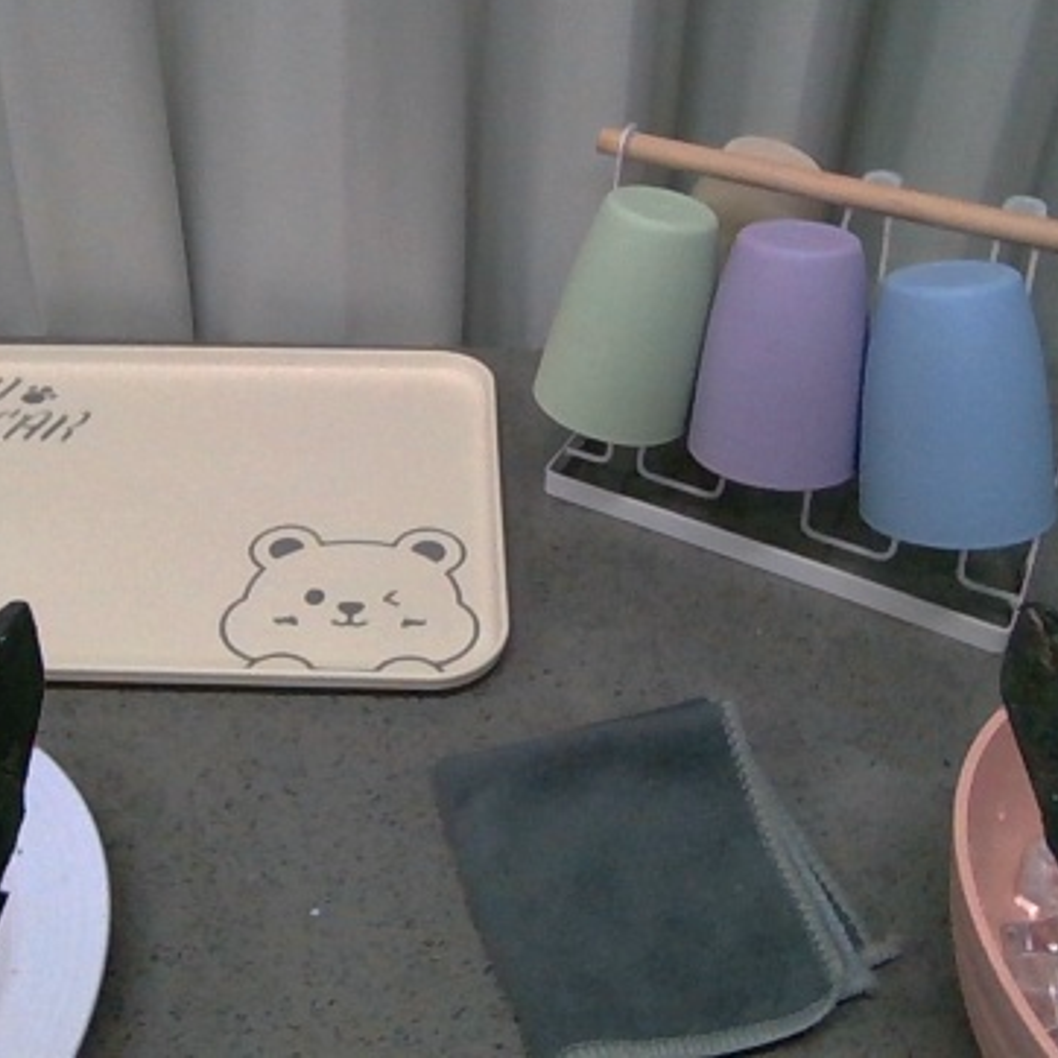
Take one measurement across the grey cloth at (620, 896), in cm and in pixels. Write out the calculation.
Real size ≈ 12.1 cm
Opposite edges: (482, 939), (803, 840)
Size in pixels = √((803 - 482)² + (939 - 840)²) = 336 px
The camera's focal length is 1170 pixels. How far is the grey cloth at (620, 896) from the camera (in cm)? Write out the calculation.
Depth = focal length · real size / size in pixels = 1170 · 12.1 / 336 = 42.1 cm
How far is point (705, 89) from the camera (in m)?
0.70
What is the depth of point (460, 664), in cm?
49.7
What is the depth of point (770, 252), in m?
0.50
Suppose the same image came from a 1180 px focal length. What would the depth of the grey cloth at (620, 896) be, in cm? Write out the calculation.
Depth = focal length · real size / size in pixels = 1180 · 12.1 / 336 = 42.5 cm
